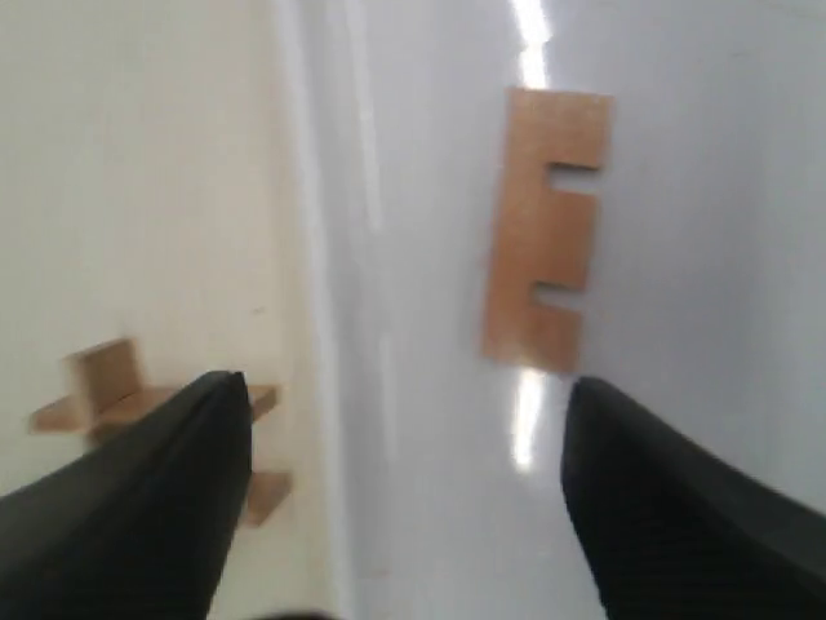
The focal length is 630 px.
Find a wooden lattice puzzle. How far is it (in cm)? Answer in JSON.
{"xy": [114, 389], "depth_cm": 21.1}
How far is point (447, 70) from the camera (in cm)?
17.3
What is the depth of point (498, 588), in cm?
19.7
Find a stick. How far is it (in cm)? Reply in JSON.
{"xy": [545, 229], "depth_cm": 17.1}
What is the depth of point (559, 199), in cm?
16.9
